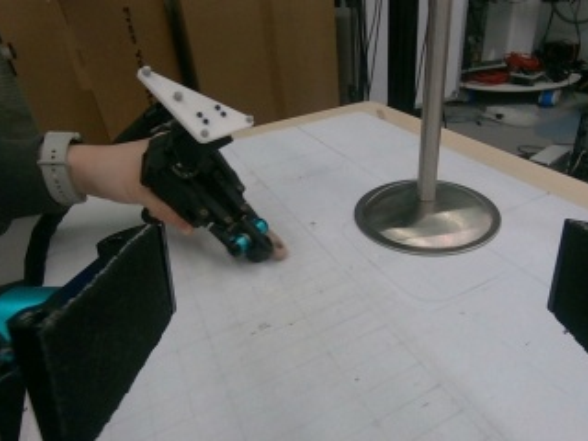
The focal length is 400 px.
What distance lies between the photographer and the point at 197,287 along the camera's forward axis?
355 mm

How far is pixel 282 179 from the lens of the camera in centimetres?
52.5

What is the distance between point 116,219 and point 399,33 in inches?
49.89

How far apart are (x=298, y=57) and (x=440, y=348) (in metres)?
1.820

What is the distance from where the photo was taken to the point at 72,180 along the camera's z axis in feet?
1.238

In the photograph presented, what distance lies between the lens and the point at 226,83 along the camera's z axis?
5.882ft

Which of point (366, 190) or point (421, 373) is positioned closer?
point (421, 373)

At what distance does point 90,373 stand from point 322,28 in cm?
203.0

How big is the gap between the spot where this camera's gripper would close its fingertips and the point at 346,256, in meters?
0.261

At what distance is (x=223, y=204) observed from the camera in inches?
14.44

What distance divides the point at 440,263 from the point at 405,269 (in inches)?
1.25

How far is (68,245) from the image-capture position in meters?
0.443

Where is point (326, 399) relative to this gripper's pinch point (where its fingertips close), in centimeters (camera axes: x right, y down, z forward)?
(0.5, 10.5, 13.5)

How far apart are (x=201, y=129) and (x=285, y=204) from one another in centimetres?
17.7

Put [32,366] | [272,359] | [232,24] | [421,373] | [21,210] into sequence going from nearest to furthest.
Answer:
[32,366], [421,373], [272,359], [21,210], [232,24]

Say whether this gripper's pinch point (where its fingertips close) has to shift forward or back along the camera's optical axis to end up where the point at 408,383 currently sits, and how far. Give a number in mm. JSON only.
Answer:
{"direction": "forward", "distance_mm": 136}

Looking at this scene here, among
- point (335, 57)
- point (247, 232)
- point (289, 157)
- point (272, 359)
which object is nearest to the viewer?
point (272, 359)

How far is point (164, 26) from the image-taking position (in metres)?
1.627

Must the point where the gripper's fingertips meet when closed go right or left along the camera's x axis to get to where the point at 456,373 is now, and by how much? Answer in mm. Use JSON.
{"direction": "right", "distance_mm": 89}

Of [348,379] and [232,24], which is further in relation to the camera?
[232,24]

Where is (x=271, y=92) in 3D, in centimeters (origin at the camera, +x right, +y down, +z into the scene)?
(-10.5, -60.3, 189.1)

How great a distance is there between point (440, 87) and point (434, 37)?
0.134 feet

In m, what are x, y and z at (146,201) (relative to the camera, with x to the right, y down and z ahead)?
(-0.131, -0.017, 0.364)

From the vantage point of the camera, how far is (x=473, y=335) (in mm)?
273

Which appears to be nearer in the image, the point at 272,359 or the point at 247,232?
the point at 272,359

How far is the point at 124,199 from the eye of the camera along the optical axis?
377 mm

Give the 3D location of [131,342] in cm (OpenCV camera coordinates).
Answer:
(-3.3, 2.5, 8.3)
